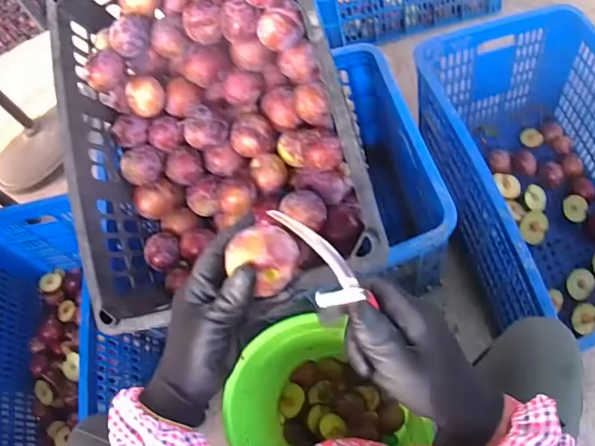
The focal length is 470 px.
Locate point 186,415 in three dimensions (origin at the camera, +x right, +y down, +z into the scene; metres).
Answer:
(-0.089, 0.161, 0.356)

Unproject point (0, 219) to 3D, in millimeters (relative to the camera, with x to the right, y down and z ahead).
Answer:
(-649, -2, 875)

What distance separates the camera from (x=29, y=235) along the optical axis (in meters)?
0.922

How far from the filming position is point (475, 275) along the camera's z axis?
836mm

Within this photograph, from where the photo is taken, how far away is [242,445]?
597 millimetres

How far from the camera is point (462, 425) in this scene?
298 mm

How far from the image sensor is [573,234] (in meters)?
0.801

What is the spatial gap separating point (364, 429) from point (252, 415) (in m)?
0.191

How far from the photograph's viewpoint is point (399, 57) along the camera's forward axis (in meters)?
1.042

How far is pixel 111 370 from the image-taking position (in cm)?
69.5

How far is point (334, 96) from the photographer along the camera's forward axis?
1.547 ft

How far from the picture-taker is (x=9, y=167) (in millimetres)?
1244

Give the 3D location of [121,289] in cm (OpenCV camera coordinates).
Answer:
(-22.3, 8.7, 55.9)
